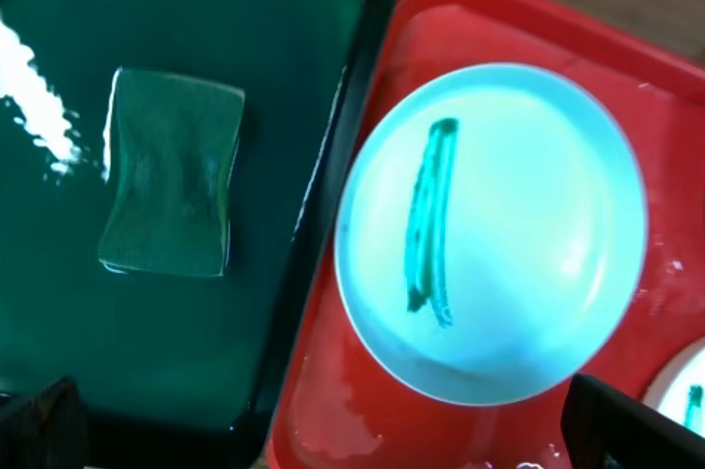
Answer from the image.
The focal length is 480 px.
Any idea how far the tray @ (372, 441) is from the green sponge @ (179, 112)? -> roughly 20.7 centimeters
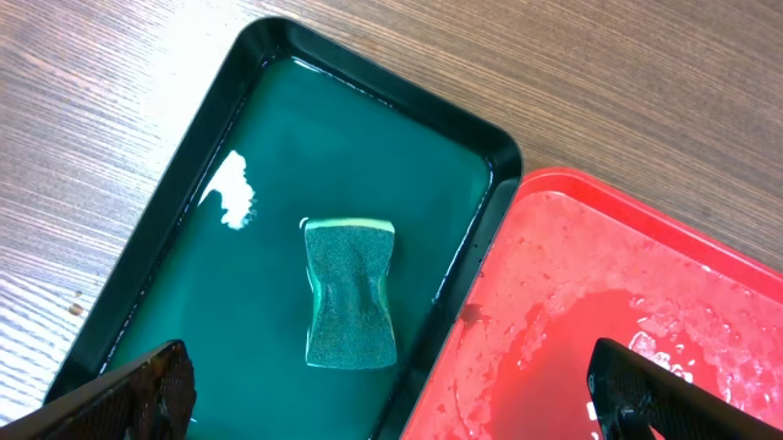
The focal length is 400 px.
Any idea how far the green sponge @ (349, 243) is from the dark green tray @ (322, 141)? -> roughly 7.6 centimeters
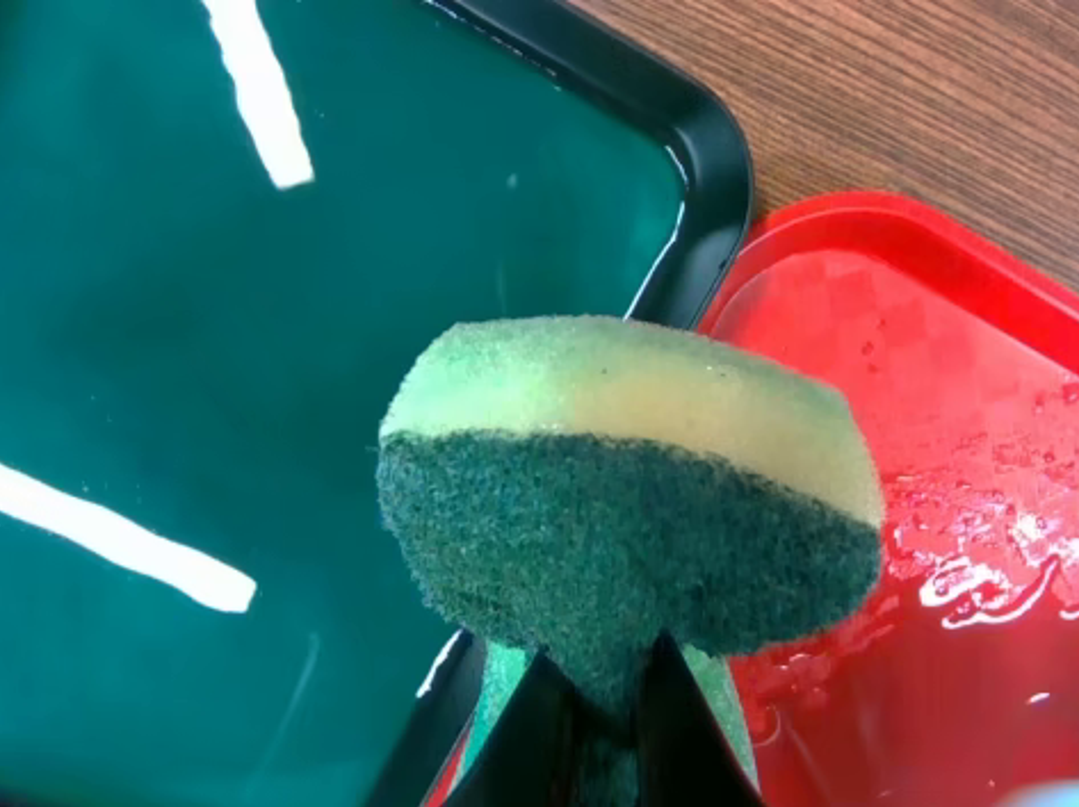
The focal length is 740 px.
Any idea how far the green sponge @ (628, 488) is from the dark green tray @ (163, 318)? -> roughly 16.4 centimeters
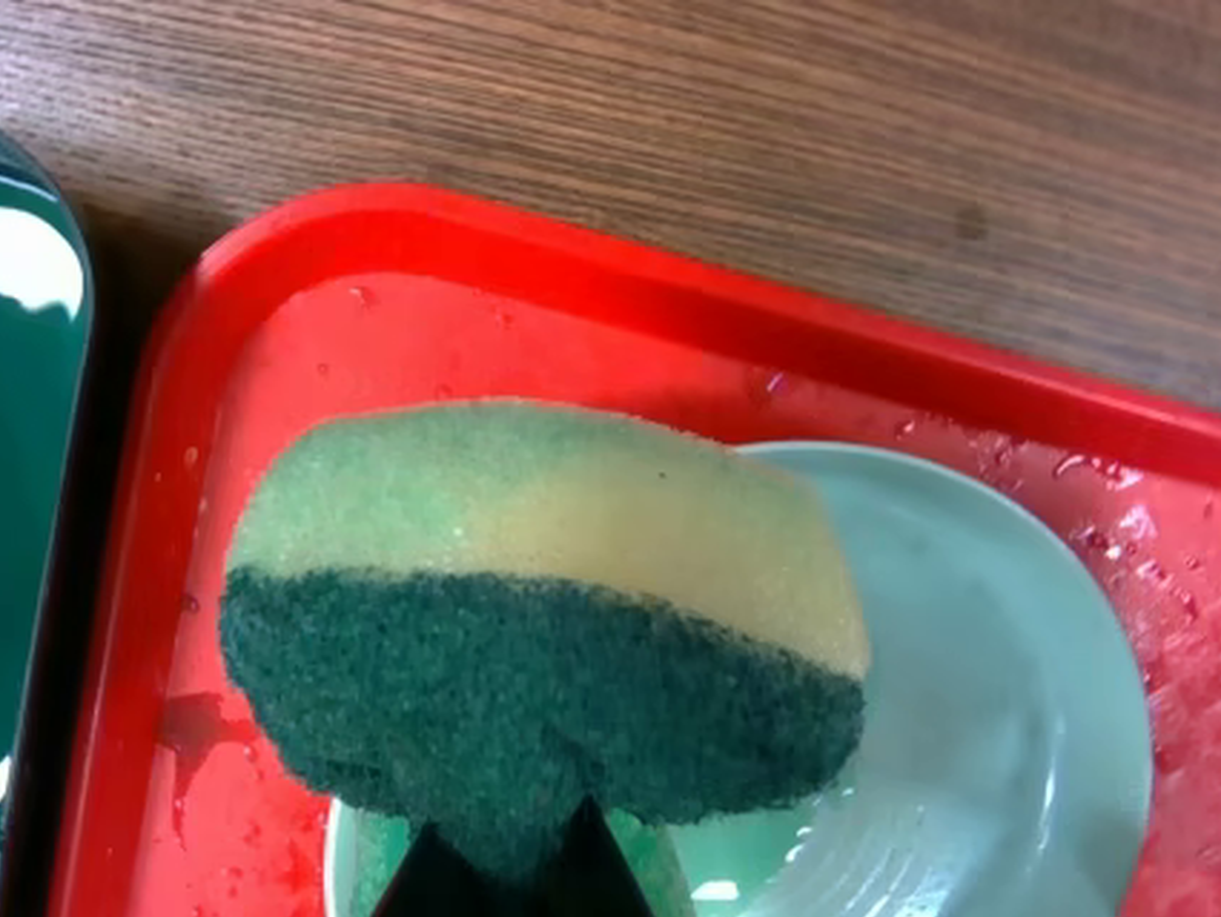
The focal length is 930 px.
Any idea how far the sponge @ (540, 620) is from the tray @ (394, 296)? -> roughly 11.9 centimeters
